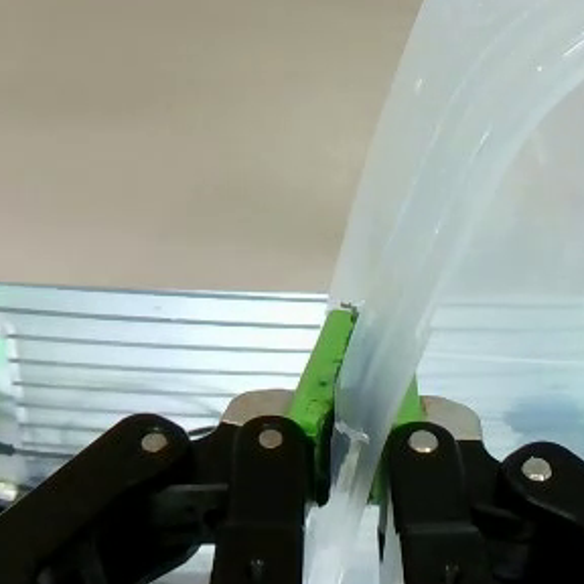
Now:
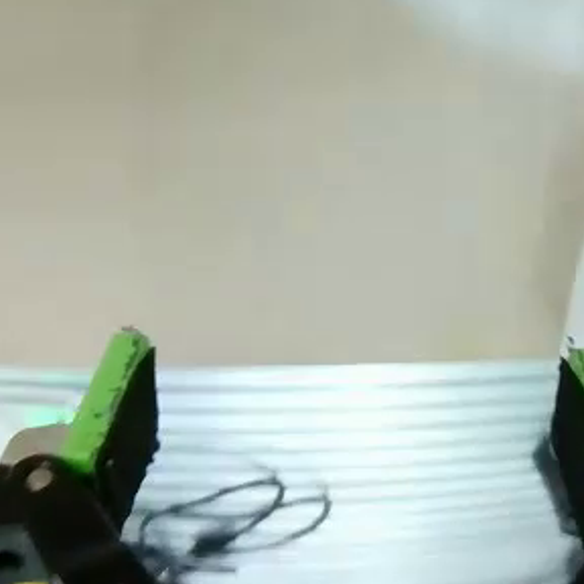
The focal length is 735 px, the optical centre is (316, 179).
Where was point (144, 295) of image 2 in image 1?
[111, 189]
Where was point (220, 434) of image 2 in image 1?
[169, 374]
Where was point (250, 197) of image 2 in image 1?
[257, 71]
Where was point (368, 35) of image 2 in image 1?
out of view
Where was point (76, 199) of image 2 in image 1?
[37, 59]
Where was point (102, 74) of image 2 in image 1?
out of view
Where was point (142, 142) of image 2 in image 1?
out of view
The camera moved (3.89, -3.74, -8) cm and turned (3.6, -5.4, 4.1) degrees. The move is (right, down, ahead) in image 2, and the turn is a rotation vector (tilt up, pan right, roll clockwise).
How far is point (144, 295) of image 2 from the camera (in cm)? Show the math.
Match in image 1: (111, 189)
Lens distortion: too large to triangulate
Depth by eye ~ 44.0 cm
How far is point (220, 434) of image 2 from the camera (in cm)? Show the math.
Match in image 1: (169, 374)
Lens distortion: too large to triangulate
Depth by eye ~ 69.9 cm
